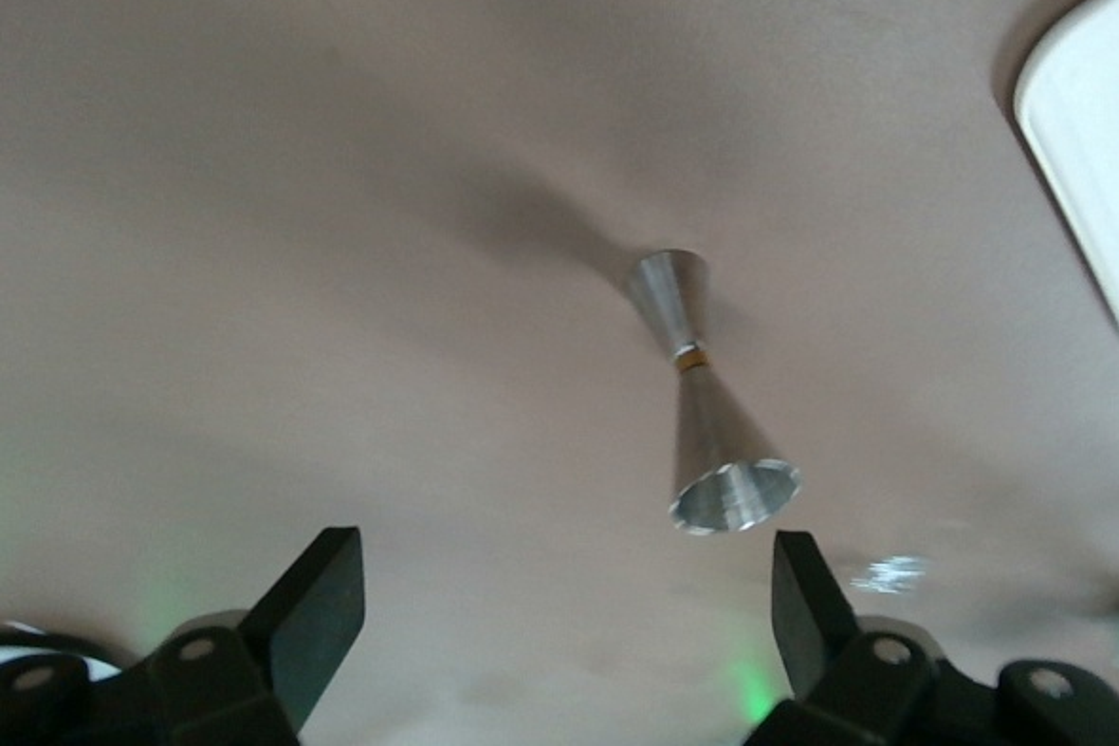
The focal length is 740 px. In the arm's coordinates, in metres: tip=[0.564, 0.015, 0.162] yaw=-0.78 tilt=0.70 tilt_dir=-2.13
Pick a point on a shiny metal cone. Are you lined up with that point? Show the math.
Shiny metal cone: pixel (731, 475)
Going straight down, the gripper lands at: (504, 165)
Offset right in the picture ≈ 0.067 m
Offset up in the picture ≈ -0.079 m
Picture right, in the arm's axes = (cos(yaw), sin(yaw)) = (cos(-0.78), sin(-0.78)) = (0.711, -0.703)
Picture up, in the arm's axes = (-sin(yaw), cos(yaw)) = (0.703, 0.711)
Move = offset right × picture right + offset up × picture up = 0.067 × (0.711, -0.703) + (-0.079) × (0.703, 0.711) = (-0.008, -0.103) m
Target = tip + move = (0.564, 0.015) + (-0.008, -0.103) = (0.556, -0.088) m
Distance to move = √((-0.008)² + (-0.103)²) = 0.103 m
Lined up (within 0.02 m)? 0.103 ≥ 0.02, so no
